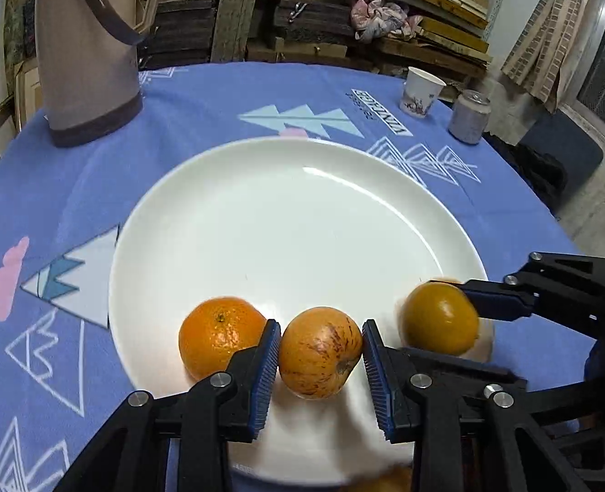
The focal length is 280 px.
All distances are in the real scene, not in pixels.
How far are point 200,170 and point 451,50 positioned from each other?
5.074 feet

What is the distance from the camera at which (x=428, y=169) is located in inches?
12.80

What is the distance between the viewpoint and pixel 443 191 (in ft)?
0.988

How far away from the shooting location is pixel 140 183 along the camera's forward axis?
0.233 metres

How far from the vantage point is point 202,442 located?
0.172ft

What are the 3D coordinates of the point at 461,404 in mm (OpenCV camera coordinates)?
(47, 47, 64)

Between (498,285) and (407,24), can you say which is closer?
(498,285)

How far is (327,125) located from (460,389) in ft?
1.143

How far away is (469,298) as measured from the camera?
0.391 ft

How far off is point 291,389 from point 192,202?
153 millimetres

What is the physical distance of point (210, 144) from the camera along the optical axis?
0.932ft

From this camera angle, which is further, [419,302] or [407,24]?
[407,24]

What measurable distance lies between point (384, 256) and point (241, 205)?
0.120m

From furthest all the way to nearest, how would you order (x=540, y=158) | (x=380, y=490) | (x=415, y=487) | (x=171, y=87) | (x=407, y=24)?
(x=407, y=24) → (x=540, y=158) → (x=171, y=87) → (x=380, y=490) → (x=415, y=487)

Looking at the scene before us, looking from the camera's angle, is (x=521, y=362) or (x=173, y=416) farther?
(x=521, y=362)

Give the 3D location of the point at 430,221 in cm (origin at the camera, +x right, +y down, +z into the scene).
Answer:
(11.0, -2.2, 22.4)

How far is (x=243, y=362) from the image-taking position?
89 mm

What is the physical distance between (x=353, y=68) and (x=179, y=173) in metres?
1.331

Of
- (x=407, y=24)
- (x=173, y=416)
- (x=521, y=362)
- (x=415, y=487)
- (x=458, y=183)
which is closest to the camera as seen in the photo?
(x=415, y=487)

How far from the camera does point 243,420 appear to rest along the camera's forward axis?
0.210ft

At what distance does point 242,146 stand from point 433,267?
0.187m

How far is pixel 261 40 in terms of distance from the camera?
120.5 cm

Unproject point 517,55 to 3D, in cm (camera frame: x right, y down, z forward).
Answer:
(113.4, -106.4, 91.4)
